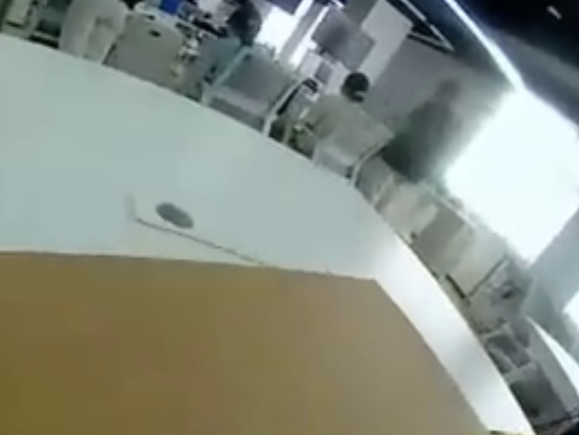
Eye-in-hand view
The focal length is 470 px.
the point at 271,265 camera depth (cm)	49.9
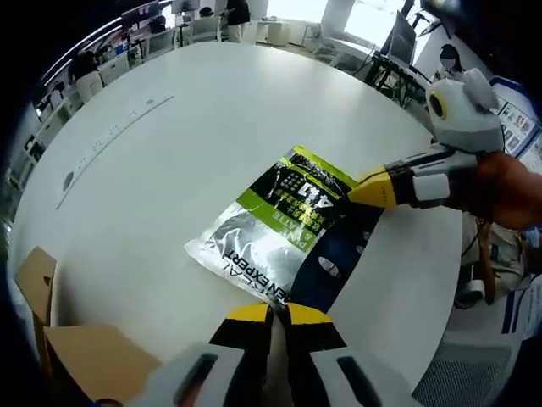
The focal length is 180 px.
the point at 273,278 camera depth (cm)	13.4
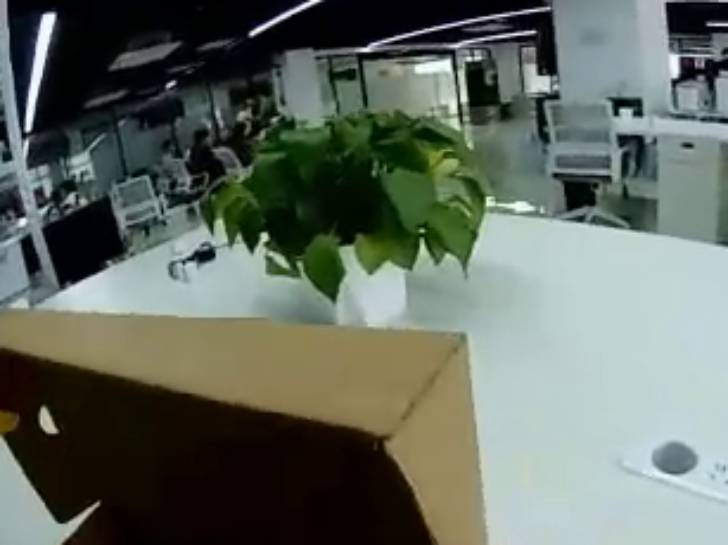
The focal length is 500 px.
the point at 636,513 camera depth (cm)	29.5
